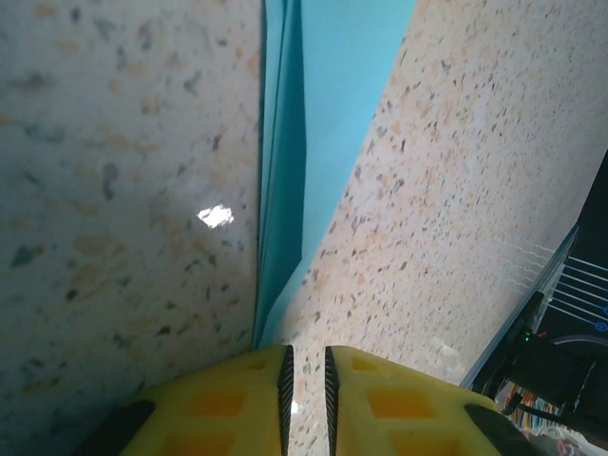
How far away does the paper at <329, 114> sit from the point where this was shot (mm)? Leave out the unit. 77
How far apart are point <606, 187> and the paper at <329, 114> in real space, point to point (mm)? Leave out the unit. 698
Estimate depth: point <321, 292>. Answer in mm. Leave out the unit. 99
